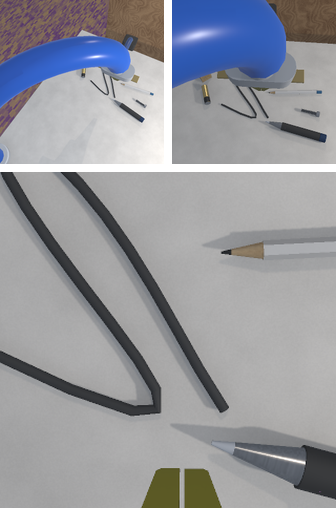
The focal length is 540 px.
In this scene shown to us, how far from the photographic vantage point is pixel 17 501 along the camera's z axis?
0.238m

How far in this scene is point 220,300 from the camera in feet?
0.716

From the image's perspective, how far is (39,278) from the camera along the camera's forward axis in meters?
0.222

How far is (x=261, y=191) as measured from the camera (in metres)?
0.210

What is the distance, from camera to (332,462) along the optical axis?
21.1cm

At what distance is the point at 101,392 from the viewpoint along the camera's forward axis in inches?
8.96

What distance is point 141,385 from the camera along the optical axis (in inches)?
8.90
